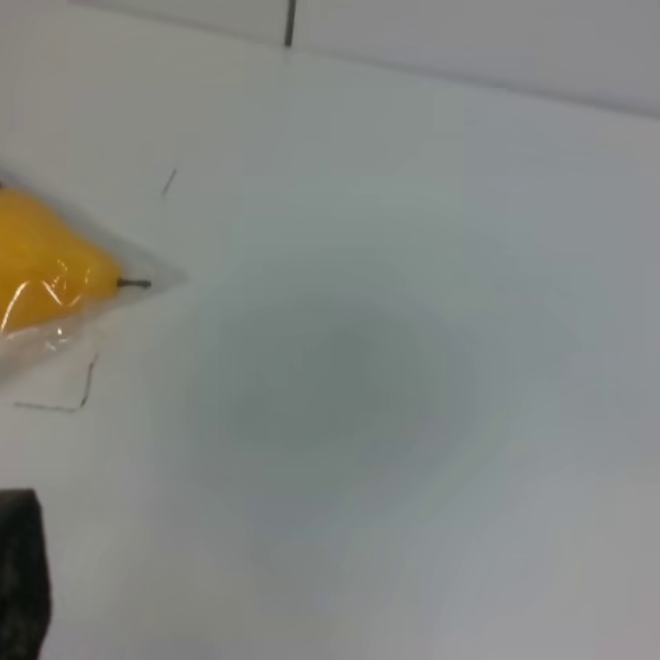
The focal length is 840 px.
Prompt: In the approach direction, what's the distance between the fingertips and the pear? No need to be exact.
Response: 0.35 metres

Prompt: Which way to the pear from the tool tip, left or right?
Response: Left

